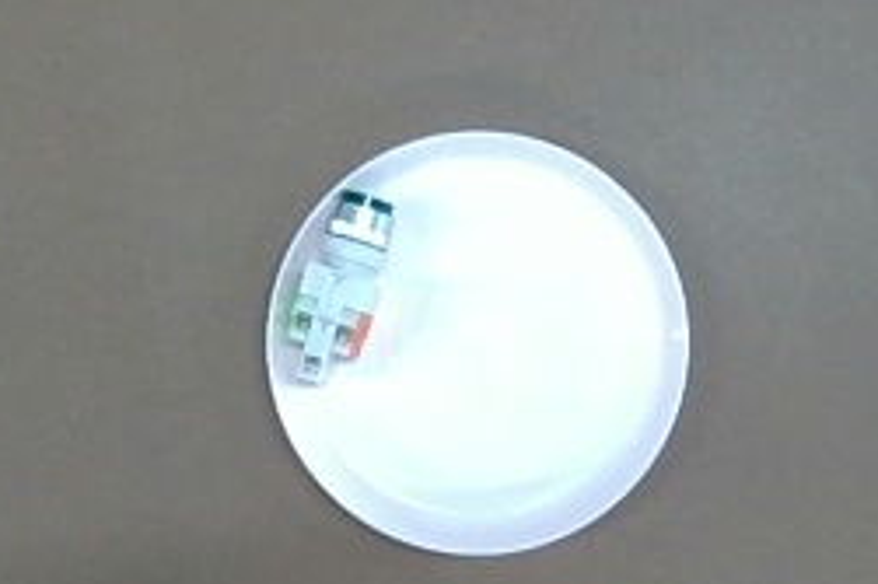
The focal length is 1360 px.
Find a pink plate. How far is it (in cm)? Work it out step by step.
Pixel: (547, 417)
Edge pixels: (477, 131), (477, 557)
Span in the image = 557 − 131 = 426 px
Real span ≈ 18.8 cm
Distance from the camera = focal length × real span ÷ span in the image = 1360 × 18.8 ÷ 426 = 60.0 cm
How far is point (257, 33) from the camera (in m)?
0.598
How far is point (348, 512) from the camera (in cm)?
61.8
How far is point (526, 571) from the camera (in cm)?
61.9
